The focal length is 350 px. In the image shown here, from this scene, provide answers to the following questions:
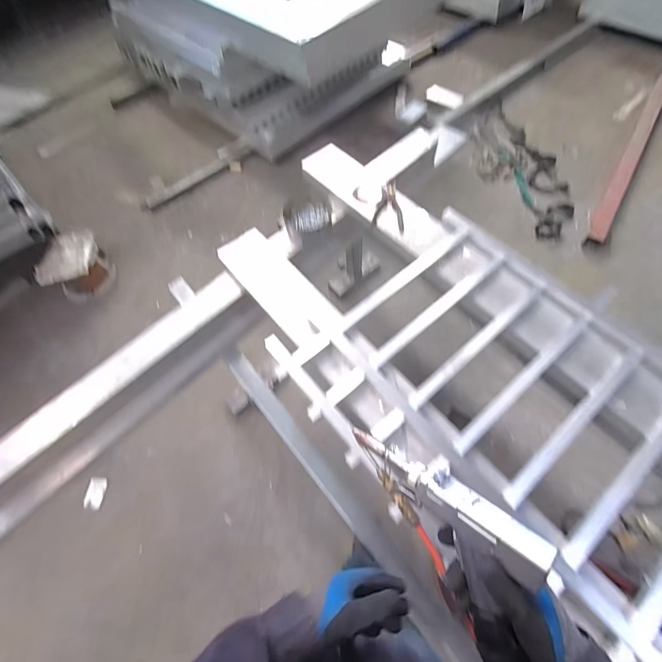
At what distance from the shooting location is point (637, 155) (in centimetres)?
200.0

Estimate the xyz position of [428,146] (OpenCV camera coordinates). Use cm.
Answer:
(36.8, -70.2, 132.0)

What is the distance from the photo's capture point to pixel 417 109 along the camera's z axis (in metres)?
2.303

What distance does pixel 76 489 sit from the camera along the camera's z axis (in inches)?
51.05

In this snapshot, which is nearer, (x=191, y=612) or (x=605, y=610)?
(x=605, y=610)

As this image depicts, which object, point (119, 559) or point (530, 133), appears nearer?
point (119, 559)

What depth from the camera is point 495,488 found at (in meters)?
0.716

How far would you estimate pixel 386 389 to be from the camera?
81.3 cm

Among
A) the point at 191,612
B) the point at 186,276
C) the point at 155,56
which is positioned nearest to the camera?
the point at 191,612

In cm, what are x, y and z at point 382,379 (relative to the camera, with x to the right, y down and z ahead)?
(12.2, 11.4, 82.4)

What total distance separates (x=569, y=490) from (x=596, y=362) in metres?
0.766

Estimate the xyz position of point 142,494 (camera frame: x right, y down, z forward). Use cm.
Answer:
(-72.3, 62.8, 133.6)

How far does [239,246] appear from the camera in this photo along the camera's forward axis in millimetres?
1069

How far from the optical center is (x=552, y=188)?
79.60 inches

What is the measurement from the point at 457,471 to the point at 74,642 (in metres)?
1.398

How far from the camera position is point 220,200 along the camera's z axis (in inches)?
79.48

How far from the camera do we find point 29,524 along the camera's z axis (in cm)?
121.0

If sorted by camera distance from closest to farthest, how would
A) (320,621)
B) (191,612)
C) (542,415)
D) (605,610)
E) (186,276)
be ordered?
(320,621) → (605,610) → (191,612) → (542,415) → (186,276)

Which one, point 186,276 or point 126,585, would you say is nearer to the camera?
point 126,585

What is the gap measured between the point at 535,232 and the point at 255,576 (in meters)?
2.026

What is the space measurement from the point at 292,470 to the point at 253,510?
0.201 meters

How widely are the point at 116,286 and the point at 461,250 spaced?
159.0cm

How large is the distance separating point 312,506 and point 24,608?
1011mm
